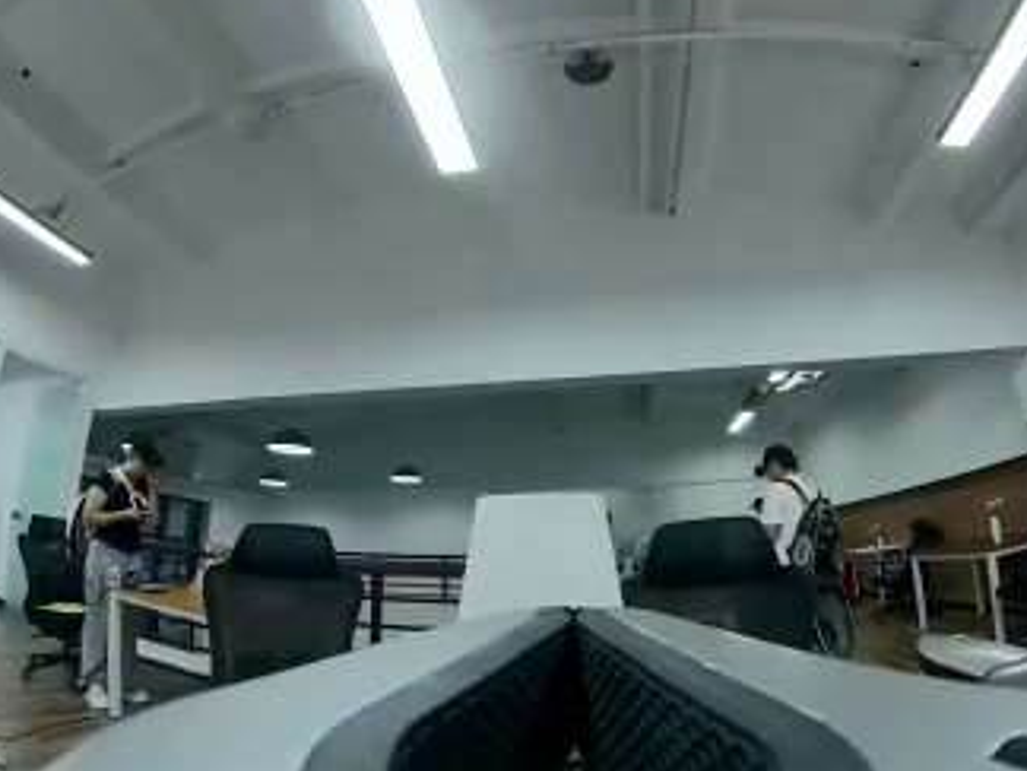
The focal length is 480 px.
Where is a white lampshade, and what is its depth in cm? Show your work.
Location: (534, 547)
Edge pixels: (468, 558), (614, 546)
Apparent span = √((614 − 468)² + (558 − 546)²) = 146 px
True span ≈ 12.3 cm
Distance = focal length × true span / apparent span = 480 × 12.3 / 146 = 40.4 cm
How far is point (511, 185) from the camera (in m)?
3.508
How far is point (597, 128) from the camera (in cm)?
298.5
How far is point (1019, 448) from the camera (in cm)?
342.6
